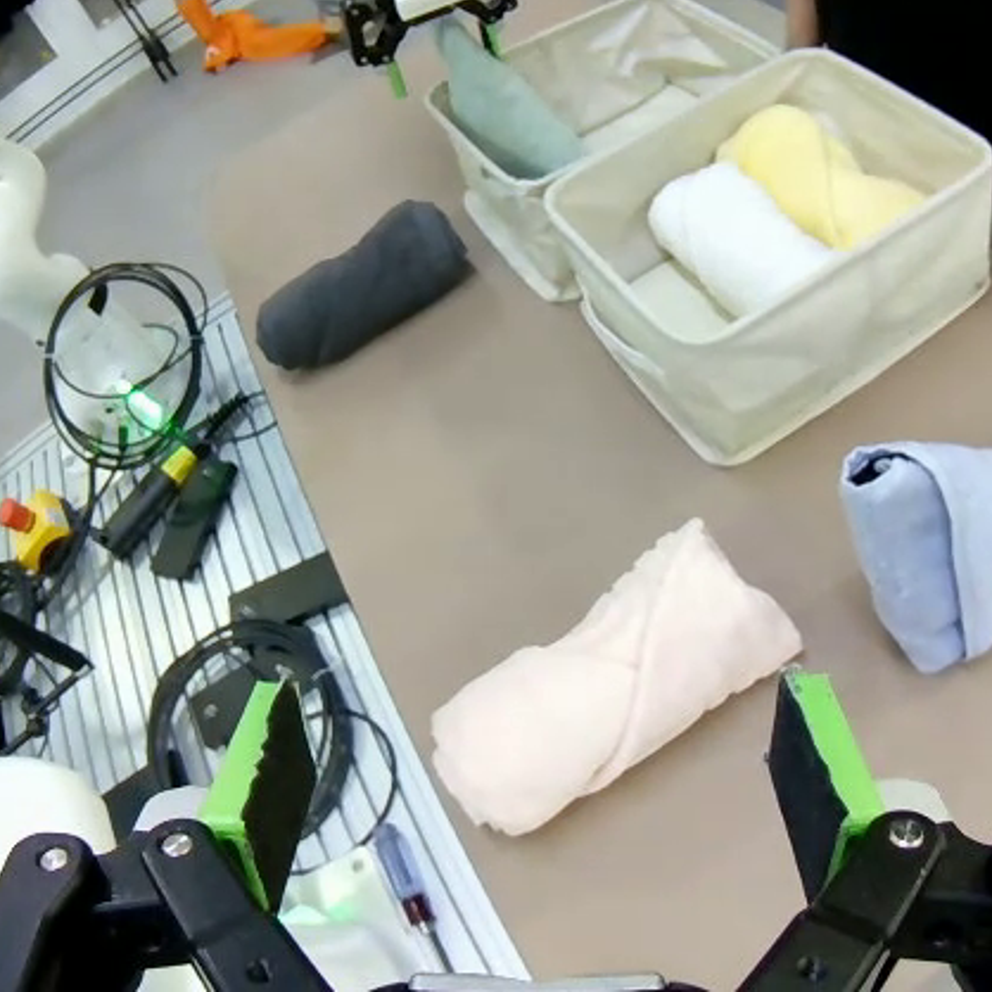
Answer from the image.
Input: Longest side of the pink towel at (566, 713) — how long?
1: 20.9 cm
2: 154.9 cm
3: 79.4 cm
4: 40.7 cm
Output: 1
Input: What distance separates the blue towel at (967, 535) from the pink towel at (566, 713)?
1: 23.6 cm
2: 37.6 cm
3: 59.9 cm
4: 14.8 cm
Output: 1
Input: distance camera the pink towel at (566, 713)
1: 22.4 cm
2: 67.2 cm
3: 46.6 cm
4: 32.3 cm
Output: 3
